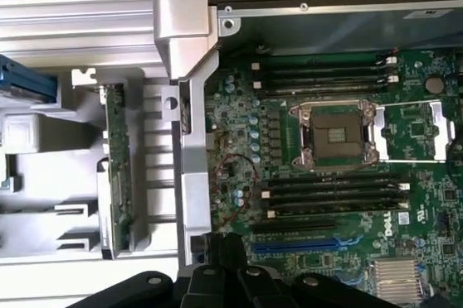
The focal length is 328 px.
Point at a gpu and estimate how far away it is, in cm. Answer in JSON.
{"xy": [118, 166], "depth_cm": 31.1}
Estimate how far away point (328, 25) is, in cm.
25.0
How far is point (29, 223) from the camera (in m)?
0.36
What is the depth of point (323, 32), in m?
0.27
